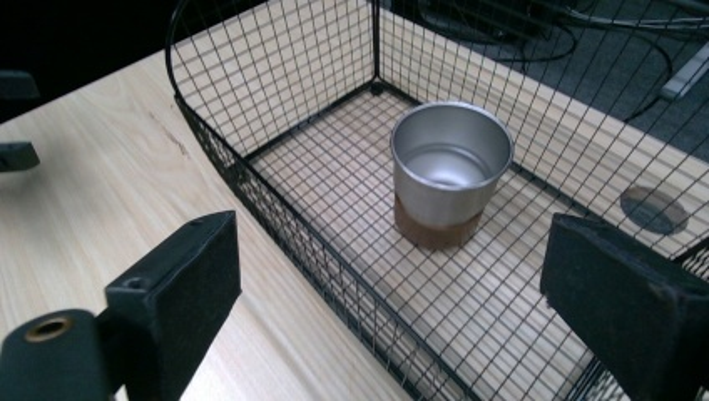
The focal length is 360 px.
depth at the spot at 61,157 (inches): 15.1
metal cup position in the image: 450,164
the spot at 239,338 depth (inches): 10.3
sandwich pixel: not in this picture
